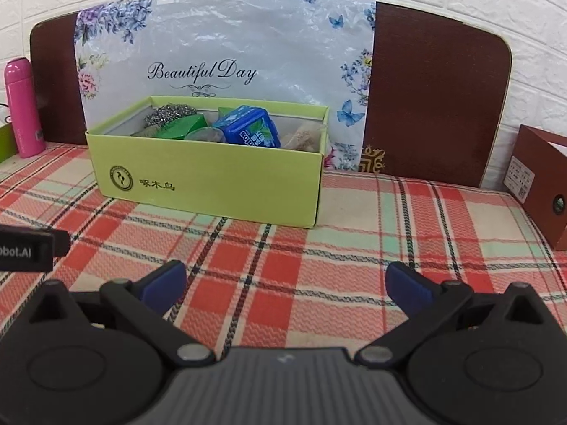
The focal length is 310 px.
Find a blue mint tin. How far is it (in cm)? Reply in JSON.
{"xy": [250, 126], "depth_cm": 33.2}
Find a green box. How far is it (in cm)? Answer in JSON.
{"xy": [233, 181], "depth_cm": 30.9}
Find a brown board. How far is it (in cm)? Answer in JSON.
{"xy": [441, 73], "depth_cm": 36.7}
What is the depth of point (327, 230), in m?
0.330
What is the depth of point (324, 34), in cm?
36.9
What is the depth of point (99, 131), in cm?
33.5
